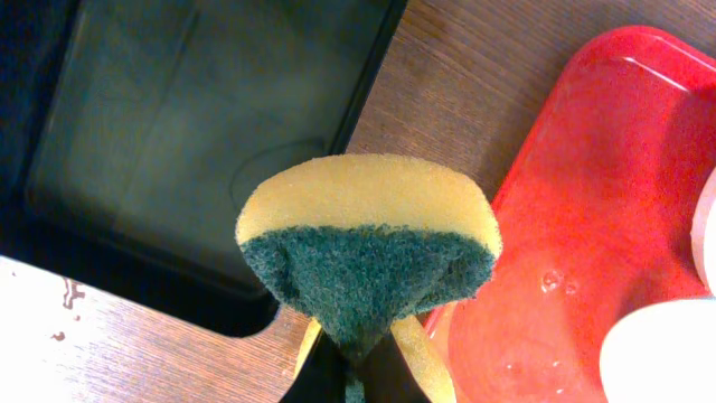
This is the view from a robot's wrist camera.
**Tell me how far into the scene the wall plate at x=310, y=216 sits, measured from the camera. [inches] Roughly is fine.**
I'd need a view that shows the wall plate, and this one doesn't.

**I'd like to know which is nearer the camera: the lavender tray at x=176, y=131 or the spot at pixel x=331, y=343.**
I can't spot any lavender tray.

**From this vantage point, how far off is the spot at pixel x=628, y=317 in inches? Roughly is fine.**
11 inches

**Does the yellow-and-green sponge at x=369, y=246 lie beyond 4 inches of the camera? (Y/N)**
N

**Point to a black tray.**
x=191, y=134

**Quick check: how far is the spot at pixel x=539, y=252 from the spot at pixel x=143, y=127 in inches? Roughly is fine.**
11 inches

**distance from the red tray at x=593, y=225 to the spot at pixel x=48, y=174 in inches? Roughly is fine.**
14 inches

